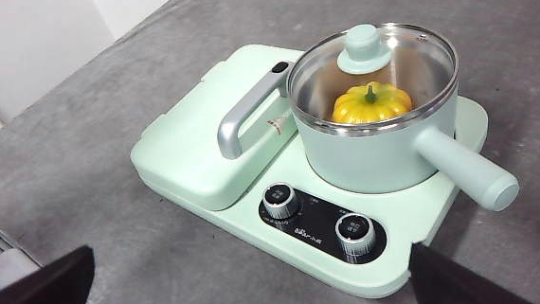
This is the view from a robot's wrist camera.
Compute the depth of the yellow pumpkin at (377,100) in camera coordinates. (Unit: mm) It's about 428 mm away.
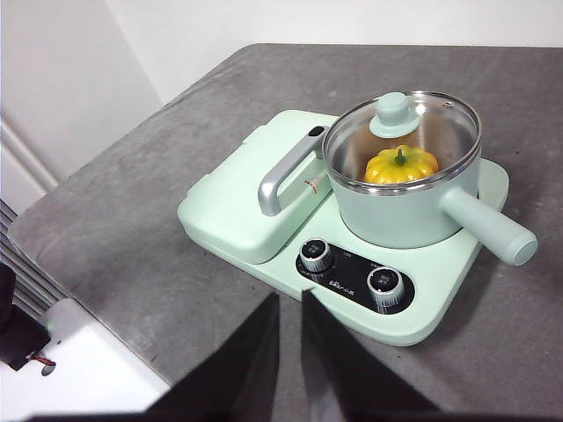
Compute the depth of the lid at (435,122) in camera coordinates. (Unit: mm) It's about 427 mm away.
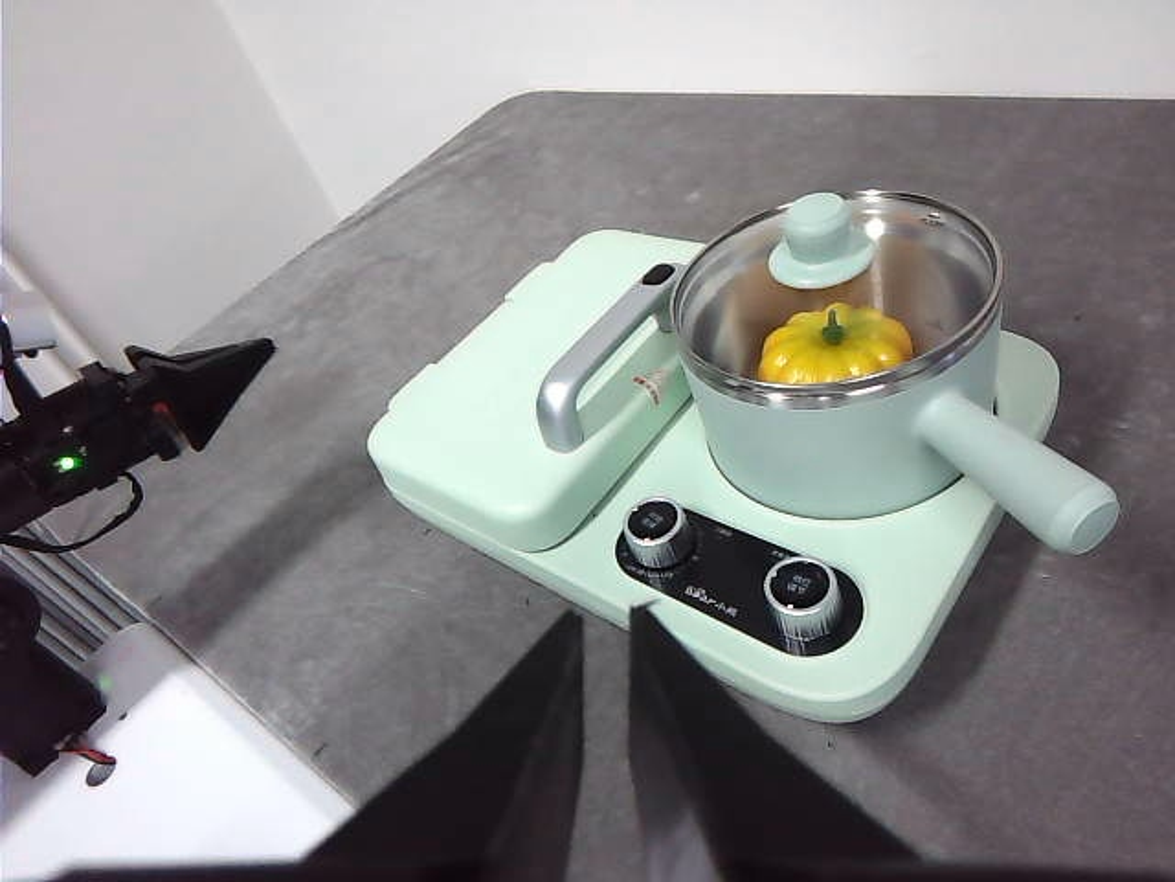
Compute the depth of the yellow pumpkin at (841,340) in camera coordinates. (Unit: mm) It's about 431 mm away.
